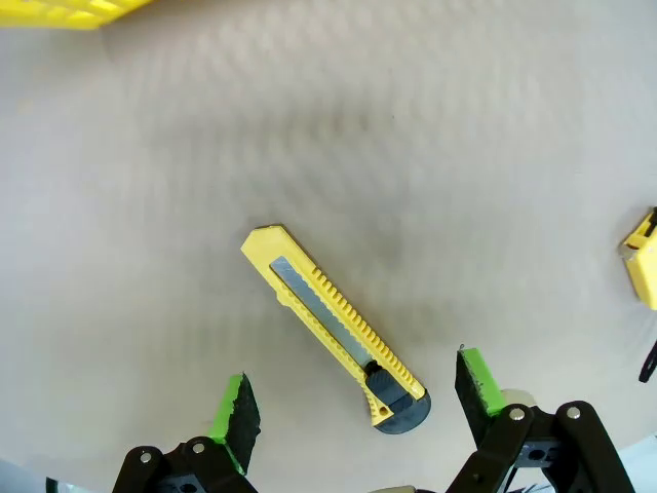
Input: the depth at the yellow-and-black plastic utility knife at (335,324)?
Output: 18.1 cm
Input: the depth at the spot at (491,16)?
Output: 14.5 cm
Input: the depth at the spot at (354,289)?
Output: 18.4 cm
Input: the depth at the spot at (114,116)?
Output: 16.0 cm
